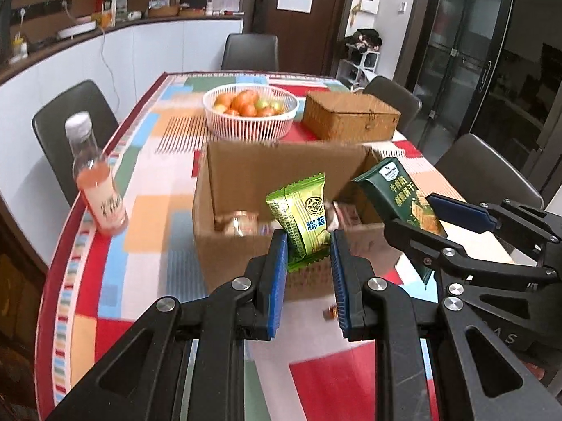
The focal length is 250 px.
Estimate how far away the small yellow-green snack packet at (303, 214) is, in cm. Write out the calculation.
Physical span ≈ 4.0 cm
Endpoints: (293, 183), (318, 259)
Span in the image = √((318 − 293)² + (259 − 183)²) = 80 px
Depth = focal length × physical span / span in the image = 250 × 4.0 / 80 = 12.5 cm
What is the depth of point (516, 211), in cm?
14.0
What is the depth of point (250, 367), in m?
0.218
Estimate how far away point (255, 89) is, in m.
0.747
